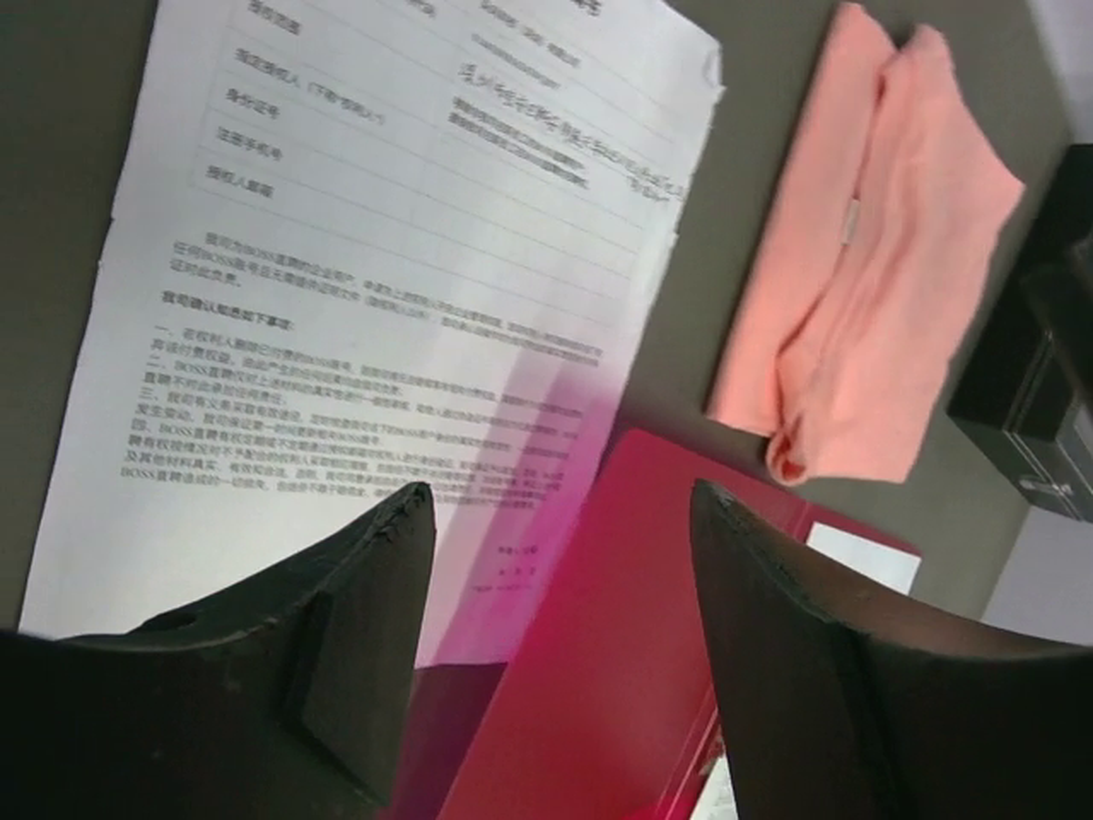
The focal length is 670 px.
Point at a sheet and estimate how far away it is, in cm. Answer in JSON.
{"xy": [378, 292], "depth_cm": 23.2}
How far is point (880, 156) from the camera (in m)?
0.366
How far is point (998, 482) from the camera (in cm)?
67.1
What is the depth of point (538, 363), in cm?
28.2
